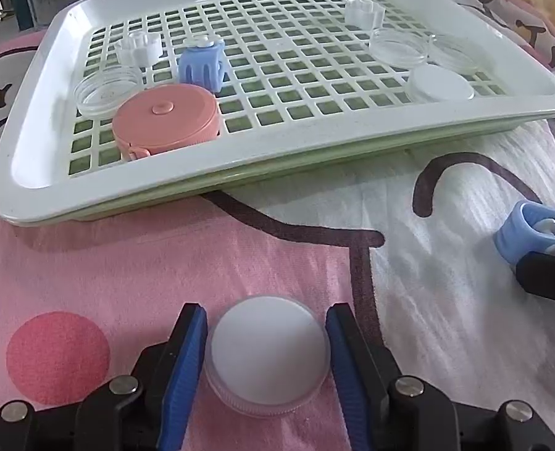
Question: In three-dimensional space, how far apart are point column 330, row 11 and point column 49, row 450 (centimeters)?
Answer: 32.1 centimeters.

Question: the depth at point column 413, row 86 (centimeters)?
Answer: 19.1 centimeters.

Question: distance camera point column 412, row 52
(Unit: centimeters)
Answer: 21.3 centimeters.

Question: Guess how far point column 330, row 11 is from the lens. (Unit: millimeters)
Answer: 273 millimeters.

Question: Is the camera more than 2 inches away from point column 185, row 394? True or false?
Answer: True.

